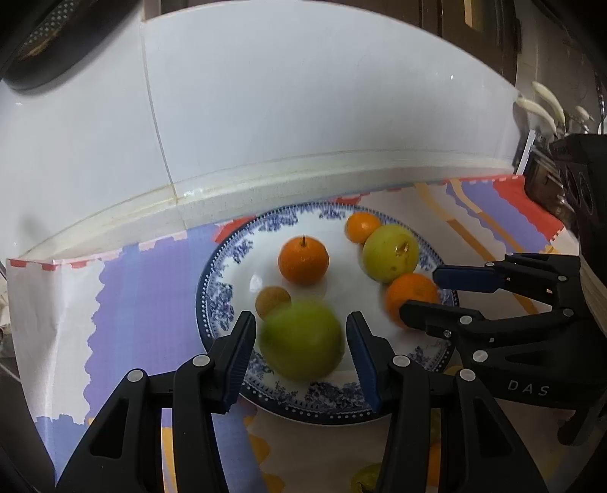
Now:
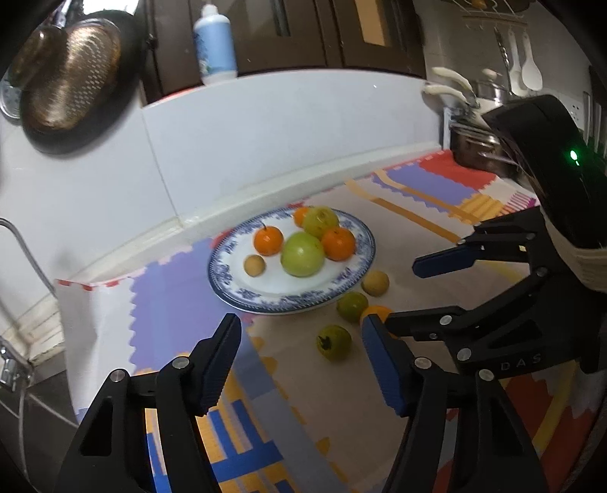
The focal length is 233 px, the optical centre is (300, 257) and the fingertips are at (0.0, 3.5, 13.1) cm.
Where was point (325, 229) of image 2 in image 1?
[401, 272]
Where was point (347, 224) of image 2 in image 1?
[424, 261]
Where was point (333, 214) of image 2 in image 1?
[414, 245]
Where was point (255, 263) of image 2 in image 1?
[275, 300]
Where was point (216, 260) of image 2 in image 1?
[214, 271]
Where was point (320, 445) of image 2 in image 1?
out of view
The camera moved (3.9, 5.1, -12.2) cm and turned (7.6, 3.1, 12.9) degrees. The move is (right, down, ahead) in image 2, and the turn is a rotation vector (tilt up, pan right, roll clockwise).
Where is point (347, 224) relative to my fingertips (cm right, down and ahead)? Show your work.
In image 1: (424, 261)
Lens distortion: too large to triangulate
Depth ≈ 33.1 cm
Right of the camera ≈ 6.8 cm
Down from the camera ≈ -4.8 cm
From the fingertips = (right, down, depth) - fingertips = (6.8, -4.8, 33.1) - (0.0, 3.5, 13.1) = (6.8, -8.3, 20.0) cm
Is that point where the fingertips would close? no
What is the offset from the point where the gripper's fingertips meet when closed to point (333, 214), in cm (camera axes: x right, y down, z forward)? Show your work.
In image 1: (414, 245)
Lens distortion: too large to triangulate
Depth ≈ 30.2 cm
Right of the camera = (x - centre x) × depth / focal length = (333 - 300) × 30.2 / 233 = 4.3 cm
Down from the camera = (y - centre y) × depth / focal length = (214 - 257) × 30.2 / 233 = -5.6 cm
From the fingertips = (right, down, depth) - fingertips = (4.3, -5.6, 30.2) - (0.0, 3.5, 13.1) = (4.3, -9.1, 17.1) cm
Is that point where the fingertips would close? no
